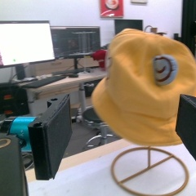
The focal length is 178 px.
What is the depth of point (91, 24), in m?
3.193
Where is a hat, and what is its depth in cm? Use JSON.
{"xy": [150, 86], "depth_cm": 24.3}
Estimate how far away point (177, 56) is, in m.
0.256
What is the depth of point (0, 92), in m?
2.387
